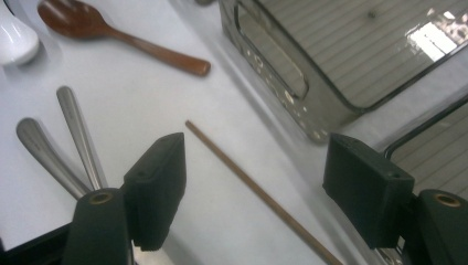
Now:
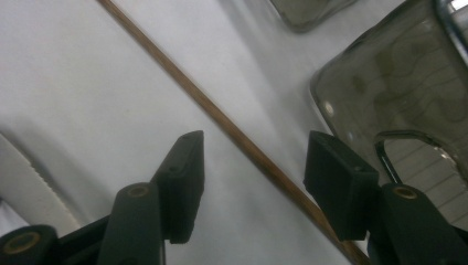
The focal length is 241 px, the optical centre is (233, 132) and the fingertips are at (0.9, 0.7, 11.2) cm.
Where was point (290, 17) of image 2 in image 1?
[313, 135]
